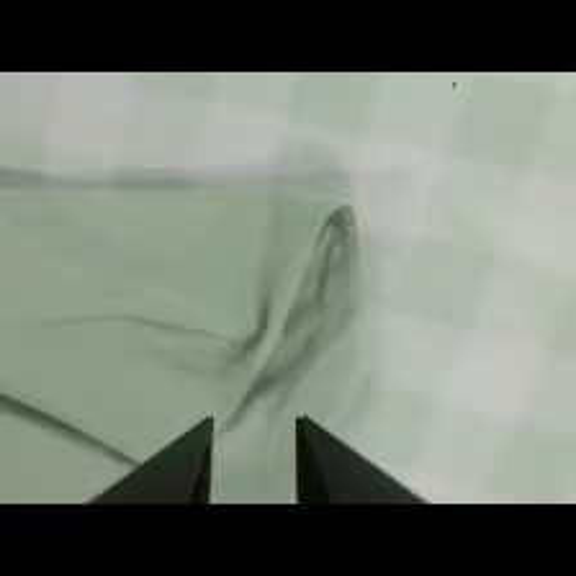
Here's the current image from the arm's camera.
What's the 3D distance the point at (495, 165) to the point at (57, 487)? 0.290 m.
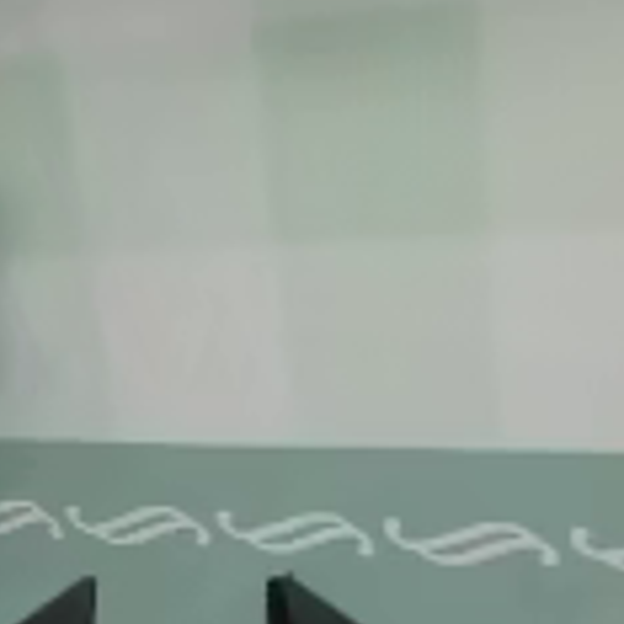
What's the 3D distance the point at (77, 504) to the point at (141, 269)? 0.059 m.
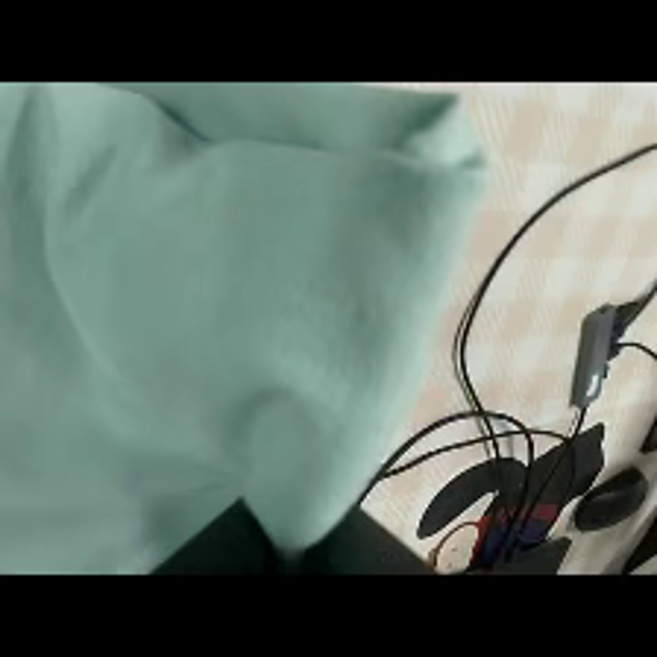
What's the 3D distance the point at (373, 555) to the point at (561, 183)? 0.426 m.
